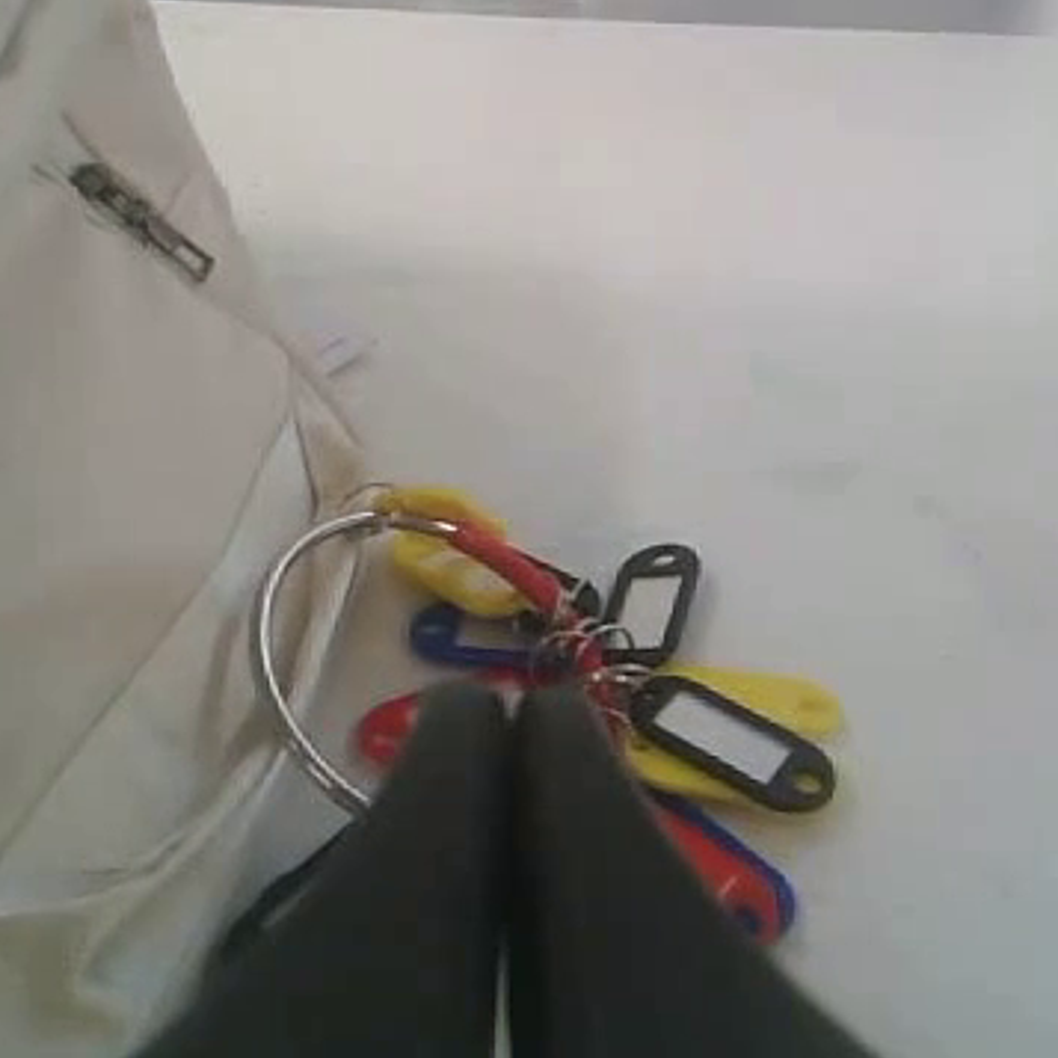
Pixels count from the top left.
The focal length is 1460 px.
[request] Panning a tight window horizontally from the black tag located at [780, 769] toward the yellow tag located at [431, 561]: is that a pan to the right or left?
[reply] left
[request] Taking min over x of the image's centre point and the black tag located at [780, 769], which would be picked, the object or the centre?
[reply] the centre
[request] In standard image coordinates, where y grows downward, which of the yellow tag located at [431, 561] or the black tag located at [780, 769] has the smaller y value?
[reply] the yellow tag
